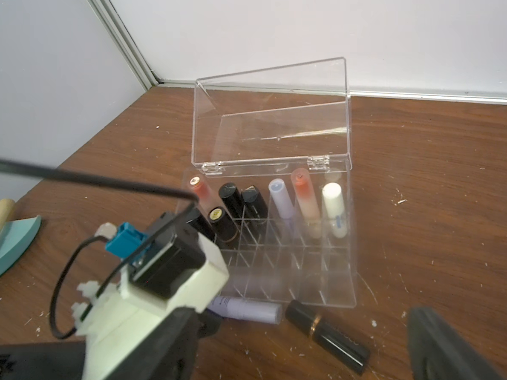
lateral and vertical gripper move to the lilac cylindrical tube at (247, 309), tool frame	4.2 centimetres to the left, 16.8 centimetres down
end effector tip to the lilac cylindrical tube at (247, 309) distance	21.8 centimetres
